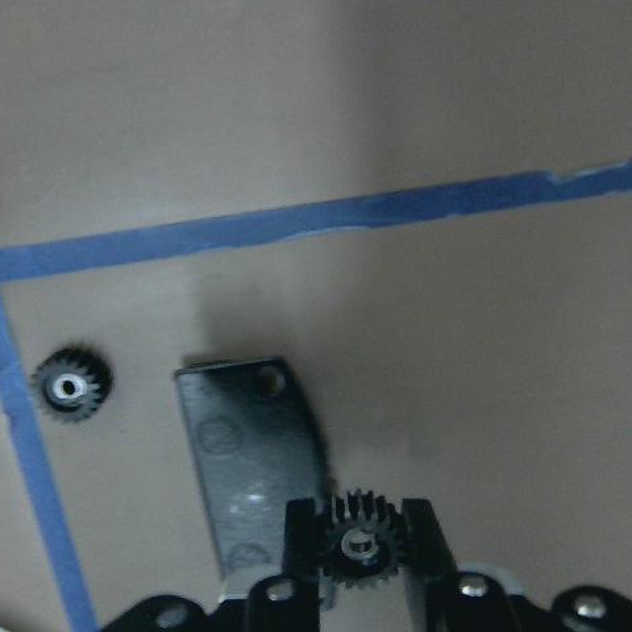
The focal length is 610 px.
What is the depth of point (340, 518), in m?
0.149
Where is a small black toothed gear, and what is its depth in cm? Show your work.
Location: (71, 382)
Edge pixels: (45, 410), (98, 357)
Size in the image = √((98 - 45)² + (410 - 357)²) = 75 px
Actual size ≈ 2.3 cm
Distance from the camera = focal length · actual size / size in the image = 610 · 2.3 / 75 = 18.7 cm
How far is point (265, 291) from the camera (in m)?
0.185
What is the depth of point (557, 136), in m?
0.175
